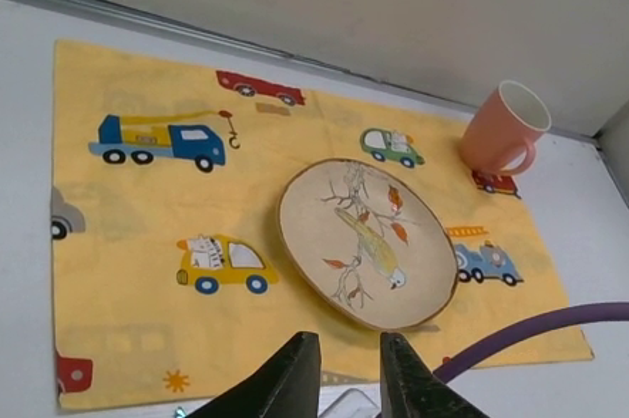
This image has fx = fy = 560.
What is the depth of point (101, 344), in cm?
39.6
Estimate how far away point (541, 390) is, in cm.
59.1
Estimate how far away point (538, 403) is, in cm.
57.9
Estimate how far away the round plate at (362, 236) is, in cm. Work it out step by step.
Real size ≈ 19.2 cm
Edge pixels: (299, 175), (435, 311)
Apparent size = sqrt((435 - 299)^2 + (311 - 175)^2) = 192 px
Depth = focal length * real size / apparent size = 560 * 19.2 / 192 = 56.0 cm
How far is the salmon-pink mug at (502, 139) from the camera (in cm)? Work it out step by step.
Real size ≈ 11.6 cm
Edge pixels: (485, 172), (530, 90)
Apparent size = sqrt((530 - 485)^2 + (172 - 90)^2) = 94 px
Depth = focal length * real size / apparent size = 560 * 11.6 / 94 = 69.1 cm
